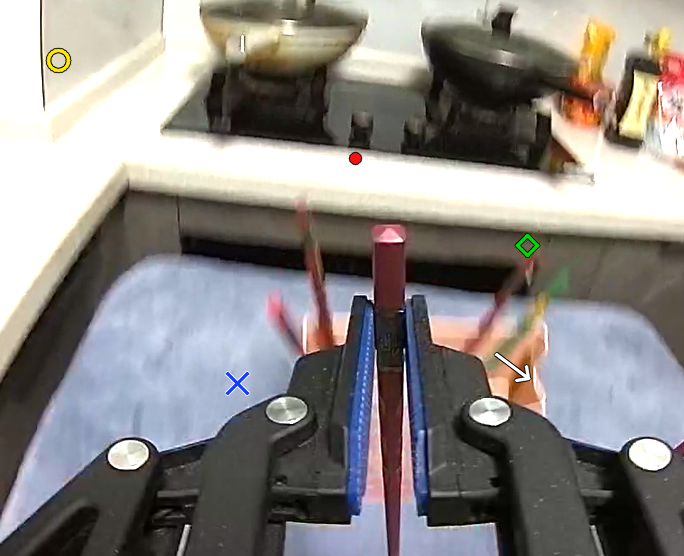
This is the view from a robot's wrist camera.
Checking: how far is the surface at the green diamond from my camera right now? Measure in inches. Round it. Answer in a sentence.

The z-distance from the camera to the surface at the green diamond is 32 inches.

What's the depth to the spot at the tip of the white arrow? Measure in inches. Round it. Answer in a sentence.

Measured from the camera, the spot at the tip of the white arrow is 16 inches away.

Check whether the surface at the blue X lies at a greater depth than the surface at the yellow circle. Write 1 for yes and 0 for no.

0

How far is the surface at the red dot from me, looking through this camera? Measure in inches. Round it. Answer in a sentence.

The surface at the red dot appears at a camera distance of 31 inches.

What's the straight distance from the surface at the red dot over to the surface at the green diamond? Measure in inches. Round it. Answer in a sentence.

The real-world distance between the surface at the red dot and the surface at the green diamond is approximately 12 inches.

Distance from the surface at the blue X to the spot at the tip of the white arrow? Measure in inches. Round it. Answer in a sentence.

As the crow flies, the spot at the tip of the white arrow to the surface at the blue X is 11 inches.

